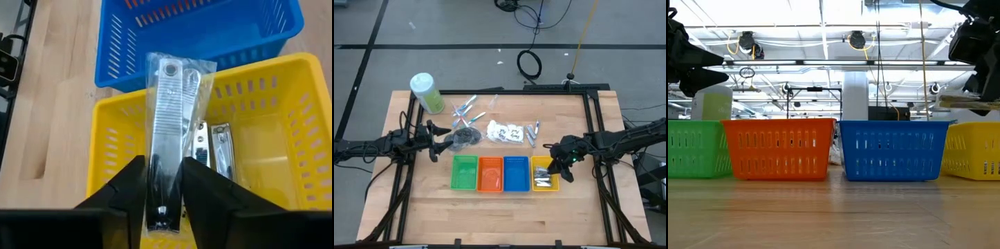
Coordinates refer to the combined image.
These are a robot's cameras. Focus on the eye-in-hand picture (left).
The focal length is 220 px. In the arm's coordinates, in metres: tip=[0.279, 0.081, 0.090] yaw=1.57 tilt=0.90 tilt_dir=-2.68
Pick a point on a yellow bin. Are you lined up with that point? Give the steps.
Yellow bin: pixel (264, 159)
Where the gripper would land if it went straight down: (161, 164)
Offset right in the picture ≈ 0.046 m
Offset up in the picture ≈ 0.018 m
Picture right, in the arm's axes = (cos(yaw), sin(yaw)) = (cos(1.57), sin(1.57)) = (0.001, 1.000)
Picture up, in the arm's axes = (-sin(yaw), cos(yaw)) = (-1.000, 0.001)
Move = offset right × picture right + offset up × picture up = 0.046 × (0.001, 1.000) + 0.018 × (-1.000, 0.001) = (-0.018, 0.046) m
New position = tip + move = (0.279, 0.081) + (-0.018, 0.046) = (0.261, 0.127) m
Length of the move = √((-0.018)² + 0.046²) = 0.049 m
Lined up (within 0.02 m)? 0.049 ≥ 0.02, so no
